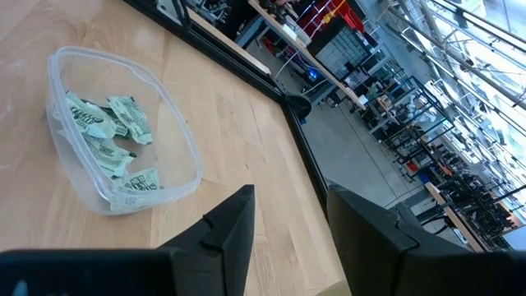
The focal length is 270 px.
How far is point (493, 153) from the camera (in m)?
4.172
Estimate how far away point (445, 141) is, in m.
4.565
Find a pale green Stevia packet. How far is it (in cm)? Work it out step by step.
Location: (130, 114)
Endpoints: (117, 96), (150, 142)
Span in the image = sqrt((150 - 117)^2 + (142 - 96)^2) = 57 px
Real span ≈ 5.7 cm
Depth = focal length * real span / span in the image = 270 * 5.7 / 57 = 27.0 cm
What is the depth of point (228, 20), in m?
2.330
